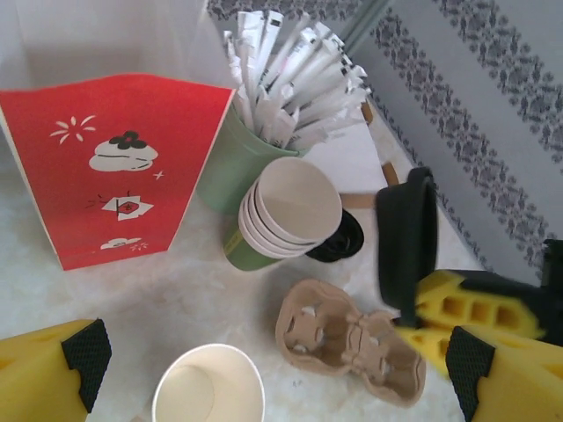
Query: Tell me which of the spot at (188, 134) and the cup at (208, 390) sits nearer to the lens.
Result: It looks like the spot at (188, 134) is nearer.
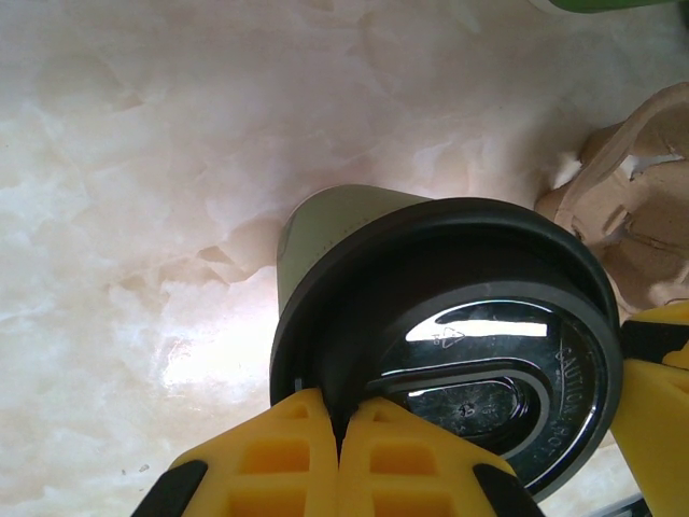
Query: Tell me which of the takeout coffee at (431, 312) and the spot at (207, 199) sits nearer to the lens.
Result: It looks like the takeout coffee at (431, 312) is nearer.
